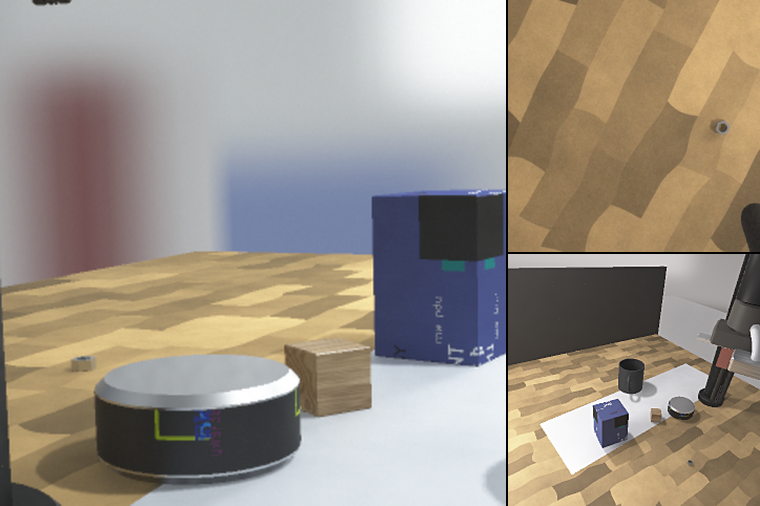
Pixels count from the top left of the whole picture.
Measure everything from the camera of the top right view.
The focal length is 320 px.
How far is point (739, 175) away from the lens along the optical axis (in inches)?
12.60

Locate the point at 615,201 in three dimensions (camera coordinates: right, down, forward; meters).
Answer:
(-0.018, 0.079, 0.344)

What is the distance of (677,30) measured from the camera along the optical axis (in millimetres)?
303

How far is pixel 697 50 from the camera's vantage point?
0.30 metres

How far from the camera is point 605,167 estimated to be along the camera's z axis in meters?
0.34

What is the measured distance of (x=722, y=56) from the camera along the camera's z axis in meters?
0.30

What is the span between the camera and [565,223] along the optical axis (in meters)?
0.36

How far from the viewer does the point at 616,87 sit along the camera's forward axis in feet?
1.06

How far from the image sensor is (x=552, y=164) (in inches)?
13.62

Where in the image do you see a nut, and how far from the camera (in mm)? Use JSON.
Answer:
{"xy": [725, 130], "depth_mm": 309}

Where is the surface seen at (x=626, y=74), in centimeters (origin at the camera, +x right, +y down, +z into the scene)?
(-0.7, -5.0, 31.8)
